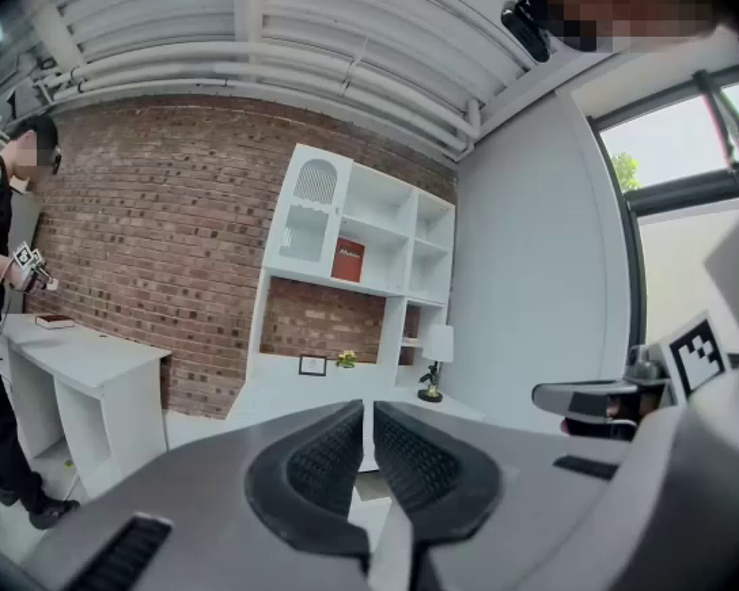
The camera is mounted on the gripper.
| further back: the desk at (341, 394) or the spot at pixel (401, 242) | spot at pixel (401, 242) |
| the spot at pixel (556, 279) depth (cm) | 87.5 |
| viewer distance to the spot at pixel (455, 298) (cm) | 152.3 |
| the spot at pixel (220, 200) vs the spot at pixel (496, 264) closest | spot at pixel (220, 200) |
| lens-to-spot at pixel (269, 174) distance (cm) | 110.6 |
